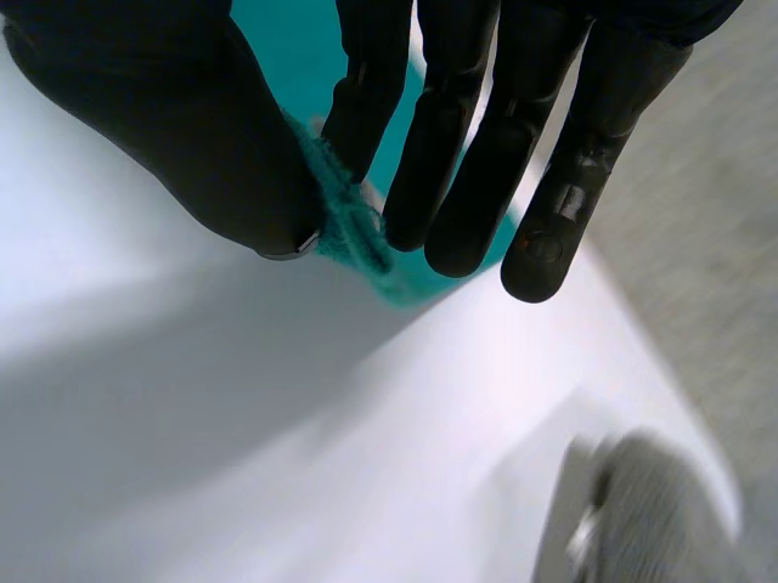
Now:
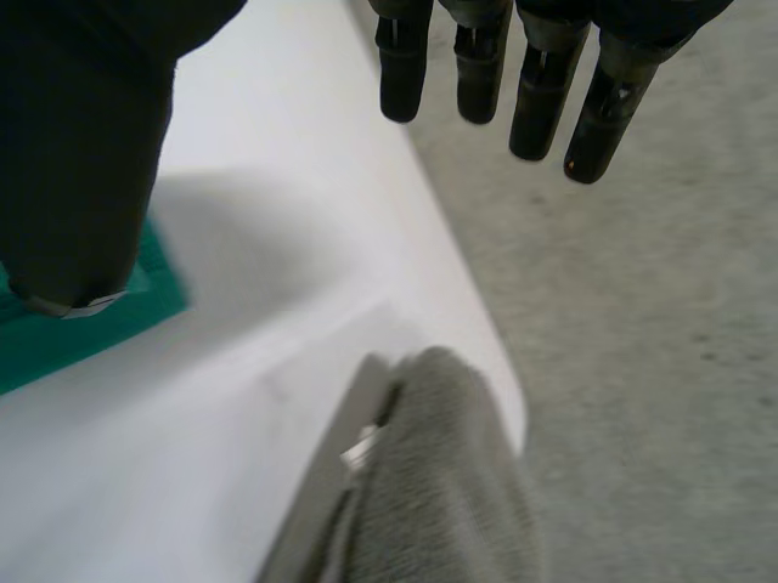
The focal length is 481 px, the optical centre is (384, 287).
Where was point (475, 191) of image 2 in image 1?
[647, 263]
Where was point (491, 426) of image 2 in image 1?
[711, 517]
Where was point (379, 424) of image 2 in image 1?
[595, 512]
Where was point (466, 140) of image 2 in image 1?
[630, 216]
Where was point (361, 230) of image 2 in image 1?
[547, 323]
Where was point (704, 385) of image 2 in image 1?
out of view
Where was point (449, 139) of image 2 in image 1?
[613, 216]
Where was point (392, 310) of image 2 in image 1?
[584, 396]
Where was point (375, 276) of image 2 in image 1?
[565, 365]
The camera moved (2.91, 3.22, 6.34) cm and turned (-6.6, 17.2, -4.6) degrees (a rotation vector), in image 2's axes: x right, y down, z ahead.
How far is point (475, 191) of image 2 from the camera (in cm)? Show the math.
Match in image 1: (647, 263)
Lens distortion: small
With the camera's turn undone = (647, 263) rotated by (6.6, -17.2, 4.6) degrees = (486, 226)
Parallax in y = 226 - 191 = 35 px
Pixels from centre = 226 - 287 = -61 px
Depth = (focal length · move down - pixels from centre · move ahead) / parallax = (481 · 3.22 - (-61) · 6.34) / 35 = (1548.82 - (-386.74)) / 35 = 1935.56 / 35 = 55.3 cm
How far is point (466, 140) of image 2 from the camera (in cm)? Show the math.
Match in image 1: (630, 216)
Lens distortion: small
With the camera's turn undone = (630, 216) rotated by (6.6, -17.2, 4.6) degrees = (477, 181)
Parallax in y = 181 - 140 = 41 px
Pixels from centre = 181 - 287 = -106 px
Depth = (focal length · move down - pixels from centre · move ahead) / parallax = (481 · 3.22 - (-106) · 6.34) / 41 = (1548.82 - (-672.04)) / 41 = 2220.86 / 41 = 54.2 cm
